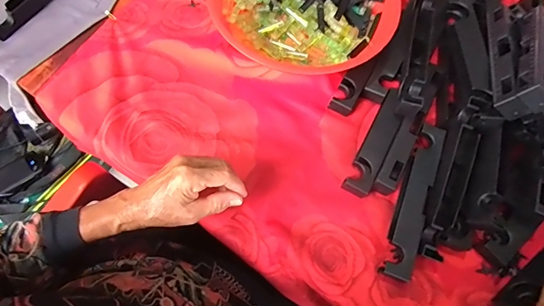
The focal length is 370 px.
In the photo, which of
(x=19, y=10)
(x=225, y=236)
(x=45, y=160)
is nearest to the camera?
(x=225, y=236)

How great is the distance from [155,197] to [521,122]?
438 millimetres

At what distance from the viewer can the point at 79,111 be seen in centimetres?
47.3

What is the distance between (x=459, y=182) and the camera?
48.0 cm

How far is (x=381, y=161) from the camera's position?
477 mm

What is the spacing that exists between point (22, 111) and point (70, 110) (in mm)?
267

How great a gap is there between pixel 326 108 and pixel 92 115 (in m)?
0.32

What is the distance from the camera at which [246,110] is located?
19.78 inches

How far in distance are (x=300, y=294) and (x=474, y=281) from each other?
20.5cm

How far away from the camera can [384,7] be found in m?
0.52

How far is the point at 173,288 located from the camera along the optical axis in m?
0.36

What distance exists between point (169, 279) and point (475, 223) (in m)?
0.34

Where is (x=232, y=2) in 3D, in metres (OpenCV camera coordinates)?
(-0.059, -0.217, 0.521)

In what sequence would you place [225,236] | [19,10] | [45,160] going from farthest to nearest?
[45,160] > [19,10] > [225,236]

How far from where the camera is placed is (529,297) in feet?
1.43

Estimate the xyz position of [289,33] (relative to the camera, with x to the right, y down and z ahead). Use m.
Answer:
(0.023, -0.176, 0.546)

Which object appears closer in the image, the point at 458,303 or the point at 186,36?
the point at 458,303

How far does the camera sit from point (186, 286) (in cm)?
37.6

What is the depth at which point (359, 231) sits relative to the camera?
471 millimetres

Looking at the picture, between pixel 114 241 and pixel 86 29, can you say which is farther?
pixel 86 29

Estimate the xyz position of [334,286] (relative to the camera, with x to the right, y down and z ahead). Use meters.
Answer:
(0.068, 0.153, 0.442)

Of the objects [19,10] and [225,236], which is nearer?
[225,236]

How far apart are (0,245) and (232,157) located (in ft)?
0.89
